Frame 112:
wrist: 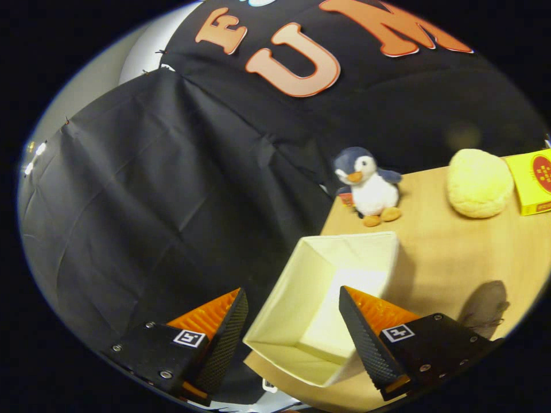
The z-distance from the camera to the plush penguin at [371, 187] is 39.8 centimetres.
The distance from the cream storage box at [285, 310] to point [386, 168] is 66.6 centimetres.
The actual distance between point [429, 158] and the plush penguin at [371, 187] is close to 31.9 centimetres.
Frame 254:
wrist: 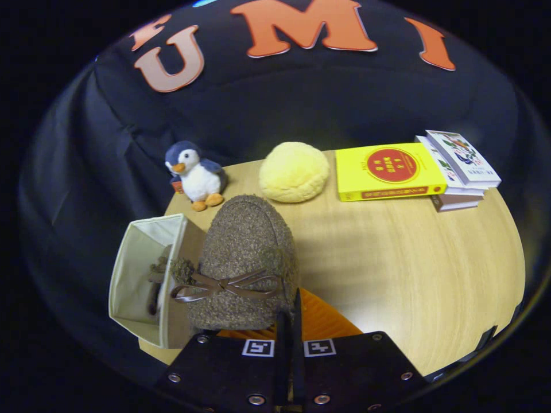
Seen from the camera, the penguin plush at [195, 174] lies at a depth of 47.2 centimetres.
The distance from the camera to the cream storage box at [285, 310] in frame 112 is 29.1 centimetres.
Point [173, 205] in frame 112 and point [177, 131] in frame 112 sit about 38.2 centimetres from each other.
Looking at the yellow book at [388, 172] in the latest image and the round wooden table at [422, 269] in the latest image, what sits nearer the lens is the round wooden table.
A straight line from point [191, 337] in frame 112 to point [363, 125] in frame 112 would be 70.6 centimetres long.
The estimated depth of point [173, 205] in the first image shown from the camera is 66.8 centimetres.
